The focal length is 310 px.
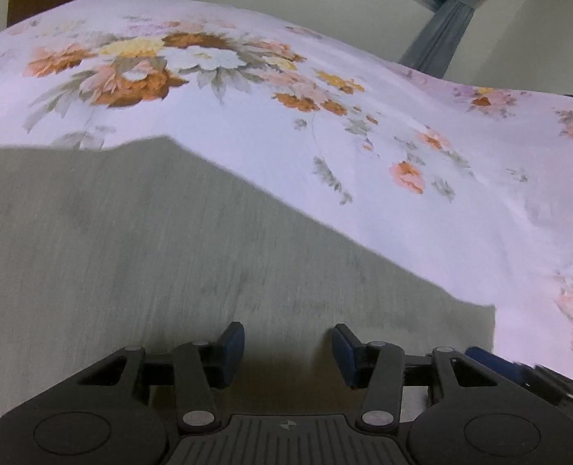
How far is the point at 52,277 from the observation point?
5.10 inches

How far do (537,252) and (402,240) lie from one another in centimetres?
36.3

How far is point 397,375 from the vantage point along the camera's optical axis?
7.8 cm

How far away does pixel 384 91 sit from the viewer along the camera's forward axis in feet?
1.966

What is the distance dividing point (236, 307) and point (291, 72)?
0.436 m

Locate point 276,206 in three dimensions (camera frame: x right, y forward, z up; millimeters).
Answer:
(-7, 215, 18)

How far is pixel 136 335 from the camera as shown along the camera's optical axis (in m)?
0.132

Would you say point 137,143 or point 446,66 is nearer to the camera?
point 137,143

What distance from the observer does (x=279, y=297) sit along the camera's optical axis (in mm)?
175

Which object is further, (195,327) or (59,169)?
(59,169)

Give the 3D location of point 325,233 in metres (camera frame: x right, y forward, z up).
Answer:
(0.028, 0.219, -0.001)

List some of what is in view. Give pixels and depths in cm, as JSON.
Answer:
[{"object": "floral bedsheet", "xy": [431, 220], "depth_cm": 31.8}, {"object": "grey pants", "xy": [133, 269], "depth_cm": 15.3}]

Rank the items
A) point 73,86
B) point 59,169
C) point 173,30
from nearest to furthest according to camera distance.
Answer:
point 59,169
point 73,86
point 173,30

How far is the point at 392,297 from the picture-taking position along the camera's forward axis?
0.663 feet

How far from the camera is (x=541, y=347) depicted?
25.7 centimetres

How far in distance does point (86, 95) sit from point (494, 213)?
580 millimetres

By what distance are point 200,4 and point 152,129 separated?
84.2 cm

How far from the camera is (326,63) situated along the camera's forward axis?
1.939ft
